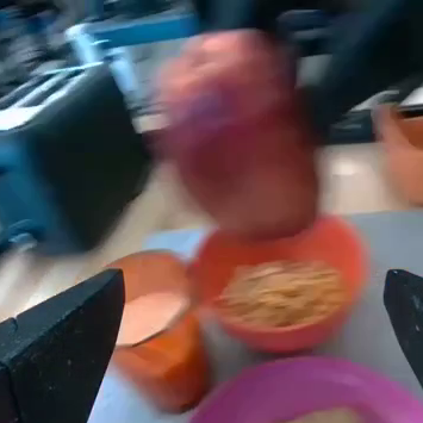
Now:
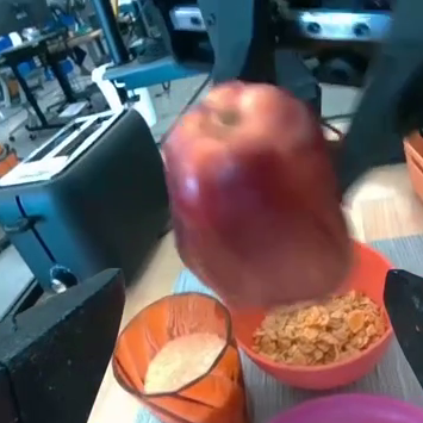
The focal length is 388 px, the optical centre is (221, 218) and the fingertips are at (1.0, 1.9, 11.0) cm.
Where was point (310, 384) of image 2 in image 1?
[270, 345]
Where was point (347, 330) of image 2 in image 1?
[310, 297]
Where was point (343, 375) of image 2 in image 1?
[303, 338]
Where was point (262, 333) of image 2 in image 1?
[227, 296]
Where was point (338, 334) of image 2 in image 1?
[301, 300]
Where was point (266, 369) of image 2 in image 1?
[228, 330]
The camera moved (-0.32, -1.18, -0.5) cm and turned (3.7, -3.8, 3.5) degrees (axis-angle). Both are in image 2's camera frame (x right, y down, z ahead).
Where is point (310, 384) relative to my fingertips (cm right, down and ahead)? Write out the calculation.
In image 1: (270, 345)
Lens distortion: small, but the shift is too small to rely on once the turn is undone
Depth by eye ~ 29.2 cm
Right of the camera = (x - centre x) * depth / focal length = (310 - 221) * 29.2 / 388 = 6.7 cm
Down from the camera = (y - centre y) * depth / focal length = (384 - 218) * 29.2 / 388 = 12.5 cm
Offset = (right, down, depth) - fingertips = (6.7, 12.5, 29.2) - (1.0, 1.9, 11.0) = (5.7, 10.6, 18.2) cm
Between the fingers? no
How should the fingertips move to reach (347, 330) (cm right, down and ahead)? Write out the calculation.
In image 1: (310, 297)
Lens distortion: small, but the shift is too small to rely on once the turn is undone
Depth by eye ~ 33.5 cm
Right of the camera = (x - centre x) * depth / focal length = (347 - 221) * 33.5 / 388 = 10.9 cm
Down from the camera = (y - centre y) * depth / focal length = (330 - 218) * 33.5 / 388 = 9.7 cm
Offset = (right, down, depth) - fingertips = (10.9, 9.7, 33.5) - (1.0, 1.9, 11.0) = (9.9, 7.8, 22.5) cm
Between the fingers? no
